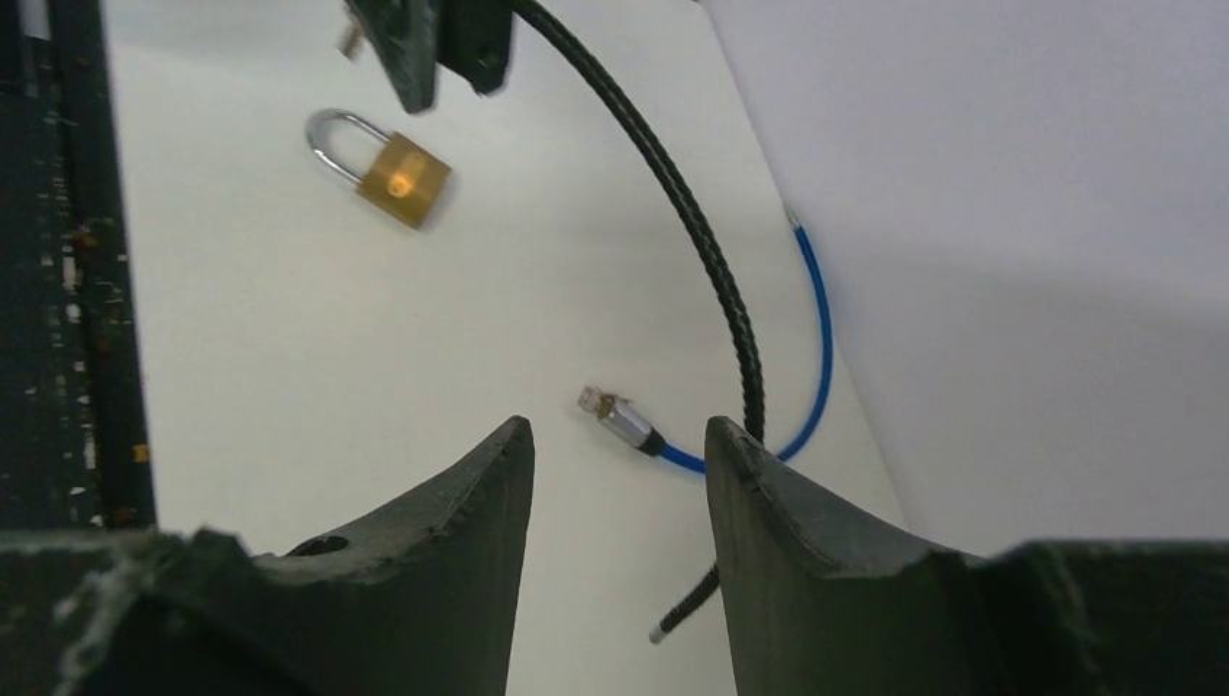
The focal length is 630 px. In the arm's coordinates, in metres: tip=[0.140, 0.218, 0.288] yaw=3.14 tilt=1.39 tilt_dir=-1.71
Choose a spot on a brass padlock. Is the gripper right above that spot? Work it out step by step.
Brass padlock: pixel (403, 180)
Spot straight below the gripper: (331, 561)
Offset right in the image ~ -0.004 m
Offset up in the image ~ 0.268 m
Image right, in the arm's axes = (cos(yaw), sin(yaw)) = (cos(3.14), sin(3.14)) = (-1.000, 0.002)
Image up, in the arm's axes = (-sin(yaw), cos(yaw)) = (-0.002, -1.000)
Move = offset right * image right + offset up * image up = -0.004 * (-1.000, 0.002) + 0.268 * (-0.002, -1.000) = (0.003, -0.268) m
New position = tip + move = (0.140, 0.218) + (0.003, -0.268) = (0.143, -0.050) m
Length of the move = sqrt(0.003**2 + (-0.268)**2) = 0.268 m
Lined up (within 0.02 m)? 0.268 >= 0.02, so no
